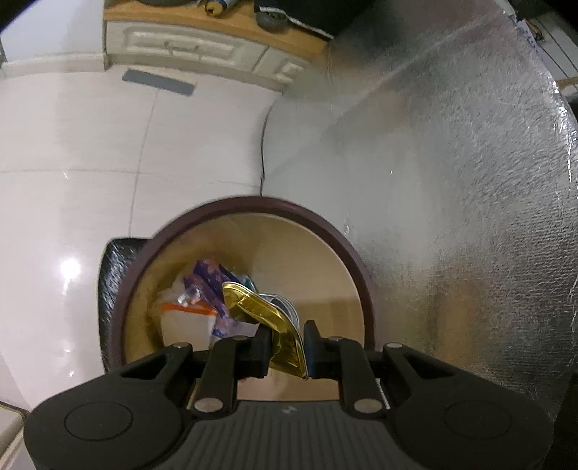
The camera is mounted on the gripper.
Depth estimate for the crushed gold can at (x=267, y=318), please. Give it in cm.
14 centimetres, roughly.
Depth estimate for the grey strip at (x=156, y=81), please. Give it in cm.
60 centimetres, roughly.
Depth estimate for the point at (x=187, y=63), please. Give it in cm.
61 centimetres, roughly.
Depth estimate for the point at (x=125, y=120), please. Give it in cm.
56 centimetres, roughly.
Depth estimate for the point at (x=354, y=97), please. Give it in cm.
40 centimetres, roughly.
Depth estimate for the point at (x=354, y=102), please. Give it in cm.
40 centimetres, roughly.
